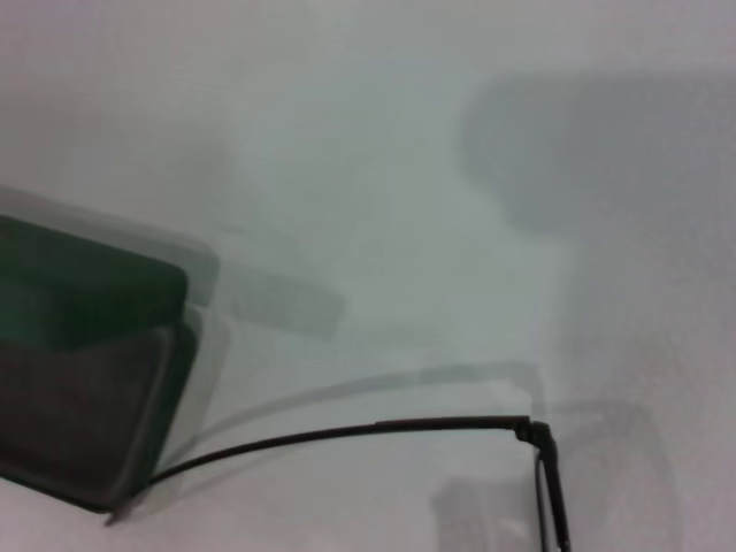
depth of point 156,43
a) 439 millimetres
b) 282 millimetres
b) 282 millimetres
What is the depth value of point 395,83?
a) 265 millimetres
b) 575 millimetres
a) 265 millimetres
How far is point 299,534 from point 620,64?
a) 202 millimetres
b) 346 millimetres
a) 202 millimetres
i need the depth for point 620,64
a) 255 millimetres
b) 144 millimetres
a) 255 millimetres
